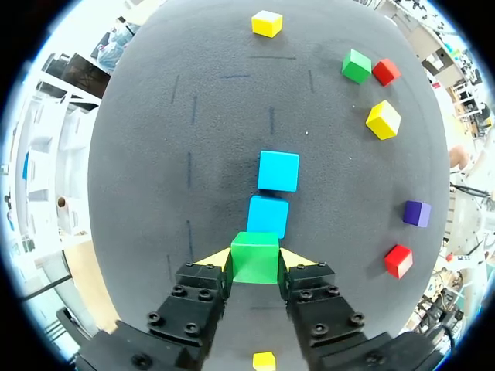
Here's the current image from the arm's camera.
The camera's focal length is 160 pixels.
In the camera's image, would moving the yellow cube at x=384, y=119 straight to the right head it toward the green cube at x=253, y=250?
no

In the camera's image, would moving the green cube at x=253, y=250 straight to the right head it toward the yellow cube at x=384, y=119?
yes

